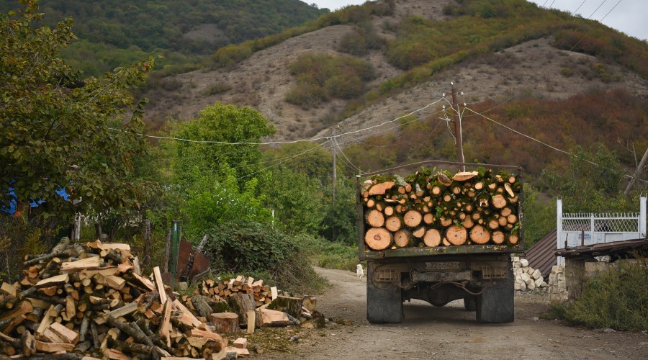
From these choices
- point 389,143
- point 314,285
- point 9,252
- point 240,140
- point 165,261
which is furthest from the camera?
point 389,143

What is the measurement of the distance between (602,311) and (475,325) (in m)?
2.12

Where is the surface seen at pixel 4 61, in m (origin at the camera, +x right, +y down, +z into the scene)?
(-4.32, -1.60, 9.01)

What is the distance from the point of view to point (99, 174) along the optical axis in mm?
9398

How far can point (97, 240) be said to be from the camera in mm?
8625

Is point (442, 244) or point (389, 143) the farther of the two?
point (389, 143)

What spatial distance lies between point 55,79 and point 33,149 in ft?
8.66

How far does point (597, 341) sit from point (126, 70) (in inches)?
313

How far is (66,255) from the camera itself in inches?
329

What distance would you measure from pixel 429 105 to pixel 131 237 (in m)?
42.6

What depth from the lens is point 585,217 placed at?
1900cm

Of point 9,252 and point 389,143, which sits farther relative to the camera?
point 389,143

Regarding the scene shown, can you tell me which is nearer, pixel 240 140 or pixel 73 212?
pixel 73 212

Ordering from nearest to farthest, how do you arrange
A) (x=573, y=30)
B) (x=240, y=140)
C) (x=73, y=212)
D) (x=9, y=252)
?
(x=73, y=212) < (x=9, y=252) < (x=240, y=140) < (x=573, y=30)

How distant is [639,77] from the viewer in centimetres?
6650

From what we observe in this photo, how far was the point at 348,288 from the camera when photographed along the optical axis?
1991 cm

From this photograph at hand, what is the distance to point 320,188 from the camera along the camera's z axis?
137 ft

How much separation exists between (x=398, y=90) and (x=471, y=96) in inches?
453

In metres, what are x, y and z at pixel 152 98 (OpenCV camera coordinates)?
(-19.91, -9.48, 77.12)

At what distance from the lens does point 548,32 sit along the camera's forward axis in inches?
3041

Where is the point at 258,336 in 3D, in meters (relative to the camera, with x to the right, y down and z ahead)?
(-0.97, 2.34, 9.93)

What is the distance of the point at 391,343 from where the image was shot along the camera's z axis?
957 centimetres

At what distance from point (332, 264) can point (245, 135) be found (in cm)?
1768
